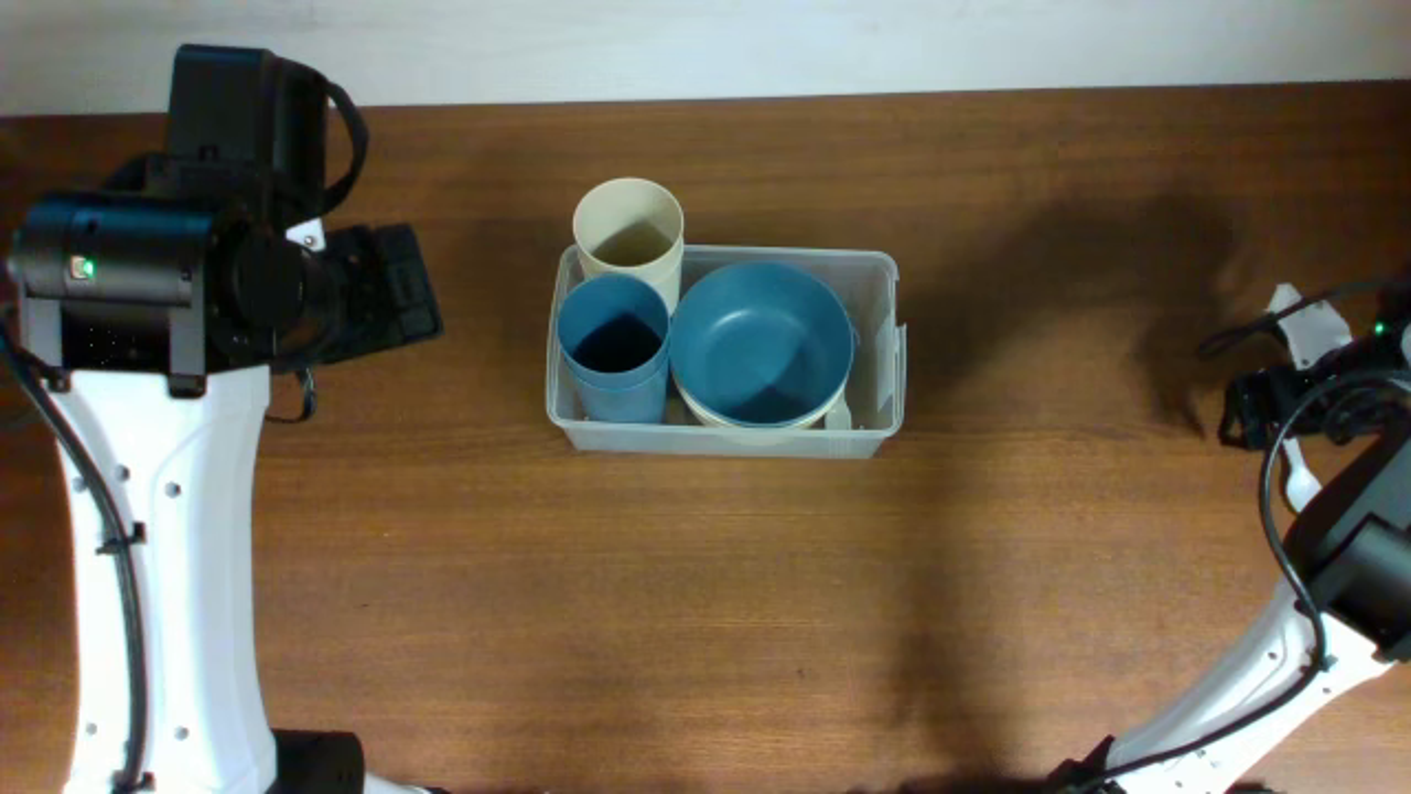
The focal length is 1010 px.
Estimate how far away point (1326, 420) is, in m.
0.843
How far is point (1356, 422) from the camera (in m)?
0.842
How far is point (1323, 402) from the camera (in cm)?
83.1
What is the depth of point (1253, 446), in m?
0.864
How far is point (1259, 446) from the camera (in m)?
0.864
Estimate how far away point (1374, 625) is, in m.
0.588
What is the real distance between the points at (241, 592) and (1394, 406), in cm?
89.4
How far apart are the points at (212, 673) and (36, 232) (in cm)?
17.2
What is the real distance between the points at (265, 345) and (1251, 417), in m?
0.797
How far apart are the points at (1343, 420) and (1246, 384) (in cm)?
7.8
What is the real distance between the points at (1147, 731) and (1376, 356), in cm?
34.3
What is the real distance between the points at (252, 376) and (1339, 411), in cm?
82.1
